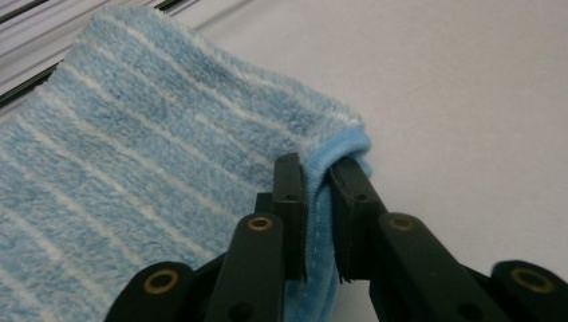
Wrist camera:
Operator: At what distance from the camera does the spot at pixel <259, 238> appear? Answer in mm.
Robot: 65 mm
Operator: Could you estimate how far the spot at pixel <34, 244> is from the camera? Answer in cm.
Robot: 9.6 cm
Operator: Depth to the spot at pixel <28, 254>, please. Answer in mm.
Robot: 94 mm
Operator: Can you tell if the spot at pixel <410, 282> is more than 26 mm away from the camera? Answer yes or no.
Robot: yes
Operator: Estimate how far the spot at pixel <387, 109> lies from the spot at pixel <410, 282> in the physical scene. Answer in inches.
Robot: 4.2 in
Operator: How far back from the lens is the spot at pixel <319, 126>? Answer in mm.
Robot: 106 mm
